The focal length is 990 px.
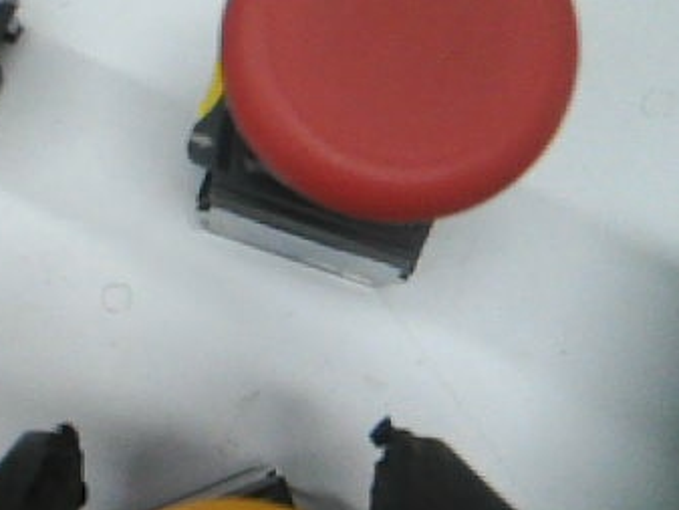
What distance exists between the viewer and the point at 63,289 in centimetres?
17.1

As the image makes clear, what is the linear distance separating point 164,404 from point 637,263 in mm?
89

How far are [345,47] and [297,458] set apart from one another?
0.290 ft

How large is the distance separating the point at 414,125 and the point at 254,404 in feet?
0.267

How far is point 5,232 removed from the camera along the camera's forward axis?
0.559ft

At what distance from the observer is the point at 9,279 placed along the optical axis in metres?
0.169

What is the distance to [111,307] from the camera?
17.1 cm

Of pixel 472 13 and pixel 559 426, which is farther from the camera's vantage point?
pixel 559 426

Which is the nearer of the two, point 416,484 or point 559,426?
point 416,484

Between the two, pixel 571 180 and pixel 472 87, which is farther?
pixel 571 180

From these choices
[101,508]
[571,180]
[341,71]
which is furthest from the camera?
[571,180]

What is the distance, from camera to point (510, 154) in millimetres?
107

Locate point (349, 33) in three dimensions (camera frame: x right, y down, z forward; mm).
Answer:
(1, -23, 106)

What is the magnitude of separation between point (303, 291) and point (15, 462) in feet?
0.247

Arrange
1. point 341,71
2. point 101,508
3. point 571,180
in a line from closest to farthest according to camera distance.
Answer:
1. point 341,71
2. point 101,508
3. point 571,180

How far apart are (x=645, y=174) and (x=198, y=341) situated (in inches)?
3.44

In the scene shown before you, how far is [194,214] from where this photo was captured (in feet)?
0.578

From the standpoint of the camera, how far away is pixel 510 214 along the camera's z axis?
0.185 metres

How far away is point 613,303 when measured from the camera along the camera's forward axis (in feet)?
0.606

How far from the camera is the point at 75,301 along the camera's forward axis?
0.559ft

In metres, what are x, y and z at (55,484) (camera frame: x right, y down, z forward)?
(-0.034, 0.027, 0.115)

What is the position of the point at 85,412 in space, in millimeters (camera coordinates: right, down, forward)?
(-44, 27, 168)
